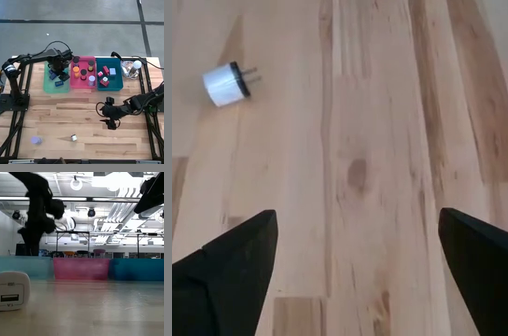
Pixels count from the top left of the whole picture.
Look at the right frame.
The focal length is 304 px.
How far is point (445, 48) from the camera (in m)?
0.32
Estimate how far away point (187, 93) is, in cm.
30.6
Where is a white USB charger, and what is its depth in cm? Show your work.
Position in the image: (225, 85)
Opposite edges: (225, 64), (240, 100)
Size in the image = √((240 - 225)² + (100 - 64)²) = 39 px
True size ≈ 3.5 cm
Depth = focal length · true size / size in the image = 304 · 3.5 / 39 = 27.3 cm
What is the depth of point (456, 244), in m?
0.10
